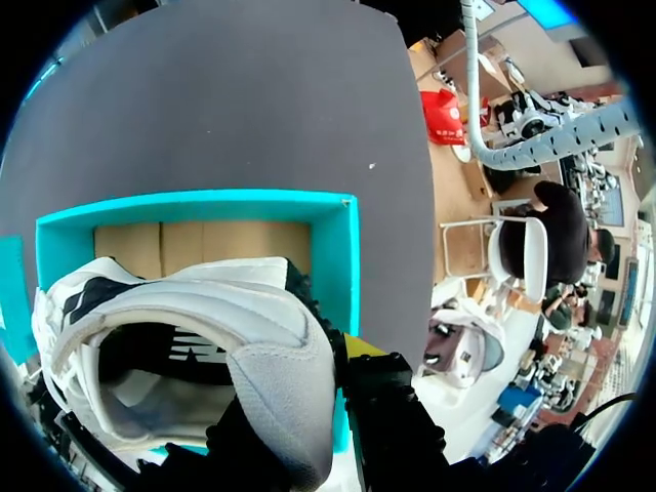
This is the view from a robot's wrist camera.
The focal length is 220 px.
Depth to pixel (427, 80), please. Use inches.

approx. 49 inches

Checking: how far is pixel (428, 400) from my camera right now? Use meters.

approx. 0.79 meters

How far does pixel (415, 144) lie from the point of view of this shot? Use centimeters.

approx. 35 centimeters

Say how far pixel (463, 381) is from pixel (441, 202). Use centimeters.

approx. 114 centimeters

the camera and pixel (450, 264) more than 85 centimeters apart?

yep

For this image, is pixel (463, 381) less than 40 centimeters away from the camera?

nope

